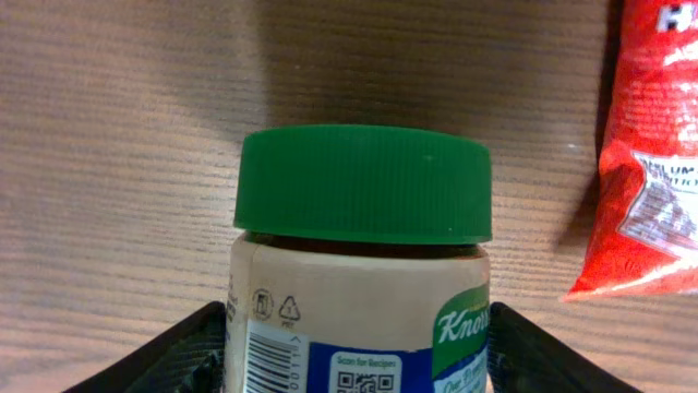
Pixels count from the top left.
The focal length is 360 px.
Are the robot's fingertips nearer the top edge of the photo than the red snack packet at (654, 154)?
nope
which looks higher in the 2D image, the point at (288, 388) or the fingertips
the fingertips
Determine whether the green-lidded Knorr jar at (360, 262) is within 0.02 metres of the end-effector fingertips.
nope
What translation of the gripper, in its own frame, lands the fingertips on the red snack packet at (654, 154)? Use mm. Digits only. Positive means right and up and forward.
[89, 39, 26]
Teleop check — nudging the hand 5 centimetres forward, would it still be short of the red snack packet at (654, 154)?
nope
